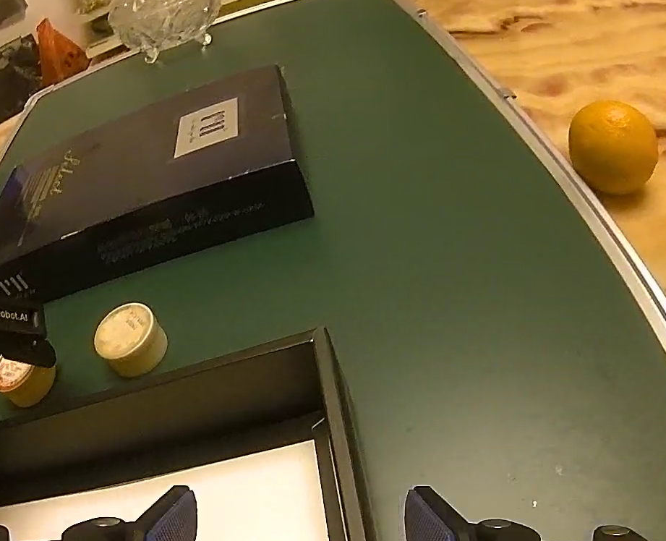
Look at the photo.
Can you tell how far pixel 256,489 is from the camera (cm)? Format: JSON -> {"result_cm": 24.0}
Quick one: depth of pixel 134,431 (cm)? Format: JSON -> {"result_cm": 24.7}
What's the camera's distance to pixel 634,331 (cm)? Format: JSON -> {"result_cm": 25.7}
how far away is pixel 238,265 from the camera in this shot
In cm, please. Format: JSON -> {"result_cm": 35.3}
